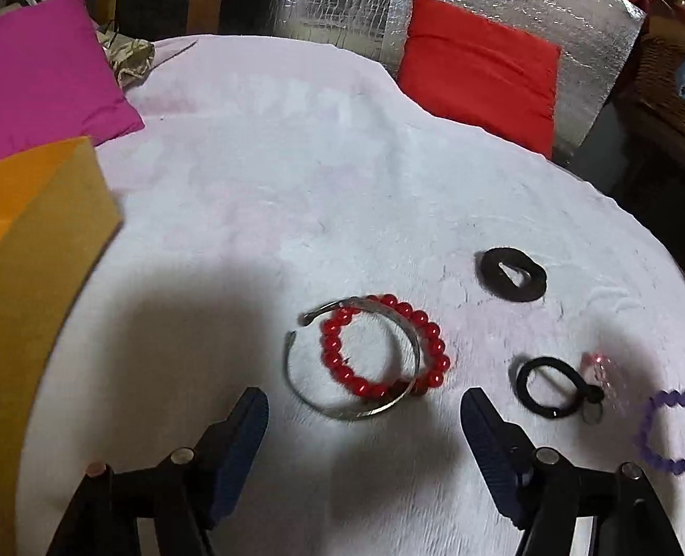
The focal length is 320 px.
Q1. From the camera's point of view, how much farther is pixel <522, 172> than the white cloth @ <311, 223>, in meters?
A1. about 0.160 m

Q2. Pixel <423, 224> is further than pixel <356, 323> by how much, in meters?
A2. about 0.063 m

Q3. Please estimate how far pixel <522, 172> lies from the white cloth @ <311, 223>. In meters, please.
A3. about 0.321 m

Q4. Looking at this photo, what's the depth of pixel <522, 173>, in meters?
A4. about 0.358 m

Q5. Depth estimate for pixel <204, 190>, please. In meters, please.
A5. about 0.211 m

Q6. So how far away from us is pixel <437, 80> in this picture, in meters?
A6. about 0.570 m

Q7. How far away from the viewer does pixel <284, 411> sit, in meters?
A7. about 0.121 m

